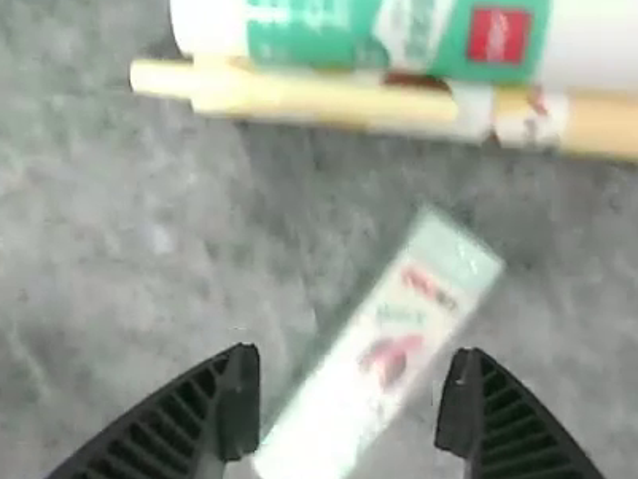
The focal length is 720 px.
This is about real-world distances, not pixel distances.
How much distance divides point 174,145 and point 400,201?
4.5 centimetres

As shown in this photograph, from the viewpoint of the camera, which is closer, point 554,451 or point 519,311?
point 554,451

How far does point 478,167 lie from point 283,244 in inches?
1.58

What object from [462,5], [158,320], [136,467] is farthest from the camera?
[158,320]

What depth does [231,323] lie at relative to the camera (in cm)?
14.7

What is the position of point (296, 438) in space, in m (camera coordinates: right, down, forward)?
(-0.004, 0.039, 0.140)

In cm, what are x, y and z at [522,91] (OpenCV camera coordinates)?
(3.6, -2.6, 12.9)

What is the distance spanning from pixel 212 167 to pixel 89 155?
2.5 cm

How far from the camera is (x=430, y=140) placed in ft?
0.441

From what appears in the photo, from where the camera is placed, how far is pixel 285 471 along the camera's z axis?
141 mm

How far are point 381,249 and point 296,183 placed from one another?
0.021 m

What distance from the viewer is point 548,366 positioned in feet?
0.466

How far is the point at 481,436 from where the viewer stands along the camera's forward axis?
0.355 feet

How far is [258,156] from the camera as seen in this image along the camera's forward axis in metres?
0.139

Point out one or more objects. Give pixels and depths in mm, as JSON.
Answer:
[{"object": "glue stick", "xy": [433, 15], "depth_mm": 121}, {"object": "small eraser", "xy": [433, 285], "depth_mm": 136}]

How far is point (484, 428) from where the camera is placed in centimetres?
11.0

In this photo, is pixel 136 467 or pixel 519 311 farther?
pixel 519 311

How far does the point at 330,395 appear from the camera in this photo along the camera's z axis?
0.139 meters
